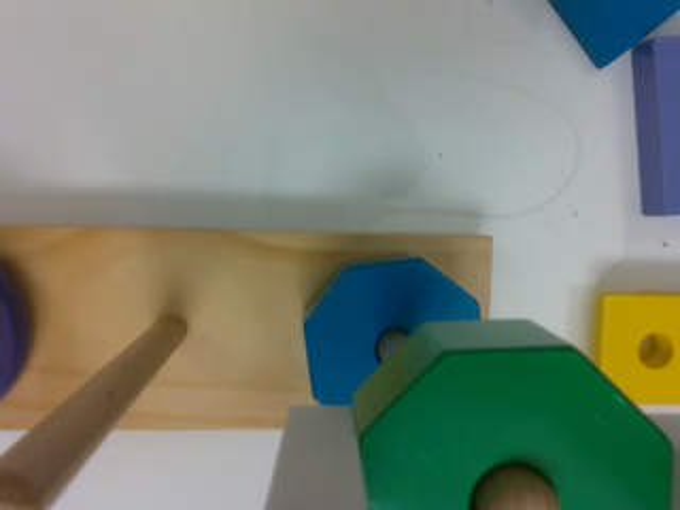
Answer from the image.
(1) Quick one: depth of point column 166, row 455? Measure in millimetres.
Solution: 302 millimetres
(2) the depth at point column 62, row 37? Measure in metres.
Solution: 0.286 metres
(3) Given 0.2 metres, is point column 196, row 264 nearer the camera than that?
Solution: no
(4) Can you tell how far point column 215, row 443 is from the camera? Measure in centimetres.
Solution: 30.2 centimetres
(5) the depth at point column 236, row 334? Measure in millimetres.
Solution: 282 millimetres
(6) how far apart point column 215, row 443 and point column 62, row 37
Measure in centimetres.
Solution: 19.3 centimetres
